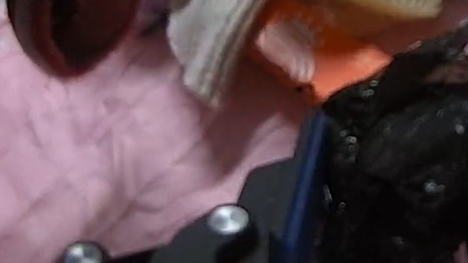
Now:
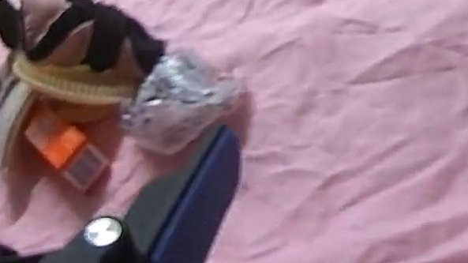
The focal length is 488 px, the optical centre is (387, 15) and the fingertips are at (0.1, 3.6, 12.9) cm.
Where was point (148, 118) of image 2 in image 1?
out of view
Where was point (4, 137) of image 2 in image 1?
[221, 37]
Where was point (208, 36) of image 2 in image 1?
out of view
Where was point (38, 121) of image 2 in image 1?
[282, 20]
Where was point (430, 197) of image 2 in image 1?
out of view
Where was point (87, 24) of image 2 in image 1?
out of view
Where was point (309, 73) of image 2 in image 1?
out of view
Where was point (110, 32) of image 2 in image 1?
out of view
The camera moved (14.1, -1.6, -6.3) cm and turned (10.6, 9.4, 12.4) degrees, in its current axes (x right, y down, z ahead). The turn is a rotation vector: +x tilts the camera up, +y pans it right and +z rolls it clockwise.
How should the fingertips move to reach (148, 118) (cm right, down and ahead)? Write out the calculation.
In image 1: out of view, so can't triangulate
Depth ≈ 20.8 cm
Right of the camera ≈ -11.4 cm
Down from the camera ≈ 4.9 cm
From the fingertips = (right, down, depth) - fingertips = (-11.4, 4.9, 20.8) - (0.1, 3.6, 12.9) = (-11.5, 1.3, 7.9) cm
Between the fingers? no
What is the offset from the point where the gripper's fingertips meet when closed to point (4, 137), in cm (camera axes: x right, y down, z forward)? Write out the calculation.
In image 1: (221, 37)
Lens distortion: too large to triangulate
Depth ≈ 20.7 cm
Right of the camera ≈ -21.9 cm
Down from the camera ≈ 7.0 cm
From the fingertips = (right, down, depth) - fingertips = (-21.9, 7.0, 20.7) - (0.1, 3.6, 12.9) = (-22.0, 3.4, 7.8) cm
Between the fingers? no
